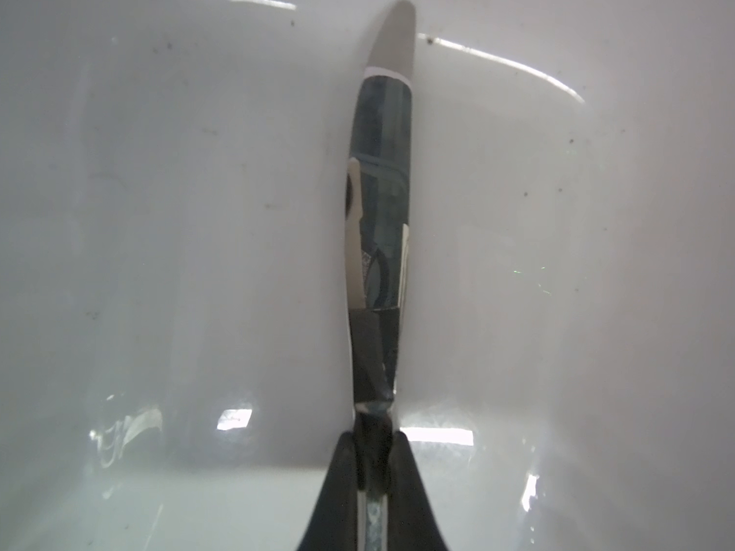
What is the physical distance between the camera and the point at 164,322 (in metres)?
0.09

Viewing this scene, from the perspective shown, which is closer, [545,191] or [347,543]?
[347,543]

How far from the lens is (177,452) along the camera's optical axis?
0.10 metres

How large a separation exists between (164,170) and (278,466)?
0.08m

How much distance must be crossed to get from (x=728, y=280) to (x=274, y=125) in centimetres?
13.7

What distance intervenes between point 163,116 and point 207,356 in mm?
58

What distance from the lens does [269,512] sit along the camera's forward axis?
104mm

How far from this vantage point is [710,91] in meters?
0.08

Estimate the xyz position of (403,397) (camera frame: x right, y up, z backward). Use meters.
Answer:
(0.011, -0.034, -0.100)

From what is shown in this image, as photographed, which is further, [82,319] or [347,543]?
[82,319]

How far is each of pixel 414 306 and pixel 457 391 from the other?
0.03 meters

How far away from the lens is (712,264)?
94 millimetres

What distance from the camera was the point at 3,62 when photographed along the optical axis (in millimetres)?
74

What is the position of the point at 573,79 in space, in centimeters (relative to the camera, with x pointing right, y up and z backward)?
(5.3, 4.7, -8.2)

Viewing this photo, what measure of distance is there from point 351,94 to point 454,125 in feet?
0.09

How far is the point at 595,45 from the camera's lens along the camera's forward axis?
81 millimetres

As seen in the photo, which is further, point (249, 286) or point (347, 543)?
point (249, 286)

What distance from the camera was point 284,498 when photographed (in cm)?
10.4

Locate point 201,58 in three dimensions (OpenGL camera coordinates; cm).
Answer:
(-3.9, 4.8, -7.7)

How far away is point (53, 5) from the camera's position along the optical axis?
7.3 cm

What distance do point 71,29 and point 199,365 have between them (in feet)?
0.26
